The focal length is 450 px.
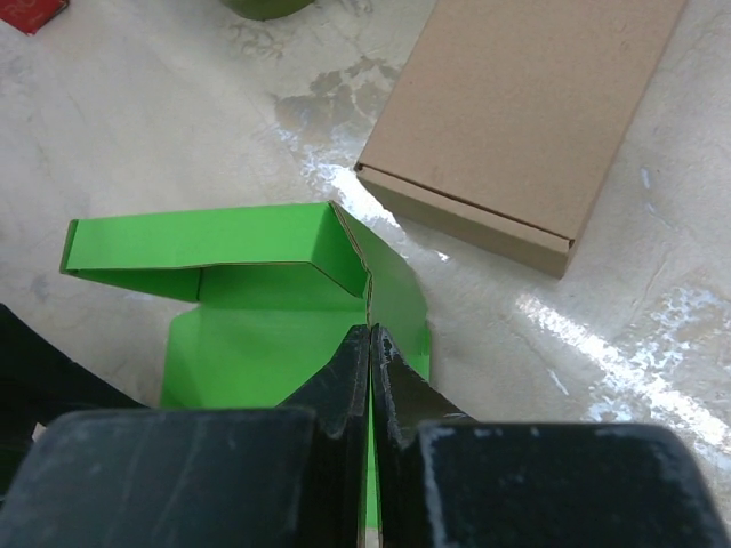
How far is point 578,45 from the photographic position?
16.6 cm

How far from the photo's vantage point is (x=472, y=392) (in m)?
0.205

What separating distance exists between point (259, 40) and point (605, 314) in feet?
0.855

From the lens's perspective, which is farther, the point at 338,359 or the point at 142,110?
the point at 142,110

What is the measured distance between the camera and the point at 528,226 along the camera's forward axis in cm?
16.0

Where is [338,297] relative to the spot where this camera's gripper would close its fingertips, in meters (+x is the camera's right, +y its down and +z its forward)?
(-0.017, -0.009, 0.083)

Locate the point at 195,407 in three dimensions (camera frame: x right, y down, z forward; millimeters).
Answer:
(-100, 71, 251)

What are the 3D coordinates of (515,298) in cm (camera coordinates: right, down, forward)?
(6.5, 0.8, 20.6)

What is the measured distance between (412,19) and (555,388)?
0.694 feet

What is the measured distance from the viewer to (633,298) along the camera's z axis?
0.626 feet

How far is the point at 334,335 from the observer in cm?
23.1

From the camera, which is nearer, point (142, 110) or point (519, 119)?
point (519, 119)

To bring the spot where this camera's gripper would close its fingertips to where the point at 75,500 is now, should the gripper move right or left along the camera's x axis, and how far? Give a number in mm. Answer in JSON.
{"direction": "left", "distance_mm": 19}

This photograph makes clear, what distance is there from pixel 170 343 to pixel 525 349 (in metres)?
0.199

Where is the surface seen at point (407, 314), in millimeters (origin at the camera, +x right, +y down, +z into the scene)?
(14, 14, 192)

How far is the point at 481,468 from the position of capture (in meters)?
0.031

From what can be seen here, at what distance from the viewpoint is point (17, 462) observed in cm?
16.7

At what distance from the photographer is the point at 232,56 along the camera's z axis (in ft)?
0.959

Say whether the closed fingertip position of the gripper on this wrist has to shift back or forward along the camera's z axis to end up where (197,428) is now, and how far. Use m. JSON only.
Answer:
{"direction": "back", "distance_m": 0.116}

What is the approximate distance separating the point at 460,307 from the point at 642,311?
0.252 ft

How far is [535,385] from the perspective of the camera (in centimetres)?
19.7

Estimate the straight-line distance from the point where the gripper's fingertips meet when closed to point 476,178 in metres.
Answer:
0.072

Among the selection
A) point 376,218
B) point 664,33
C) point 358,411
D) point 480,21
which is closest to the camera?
point 358,411

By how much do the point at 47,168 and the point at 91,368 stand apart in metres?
0.162

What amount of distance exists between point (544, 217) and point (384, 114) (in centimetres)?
7.8

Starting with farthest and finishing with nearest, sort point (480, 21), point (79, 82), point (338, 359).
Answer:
point (79, 82) → point (480, 21) → point (338, 359)

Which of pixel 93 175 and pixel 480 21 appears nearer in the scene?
pixel 480 21
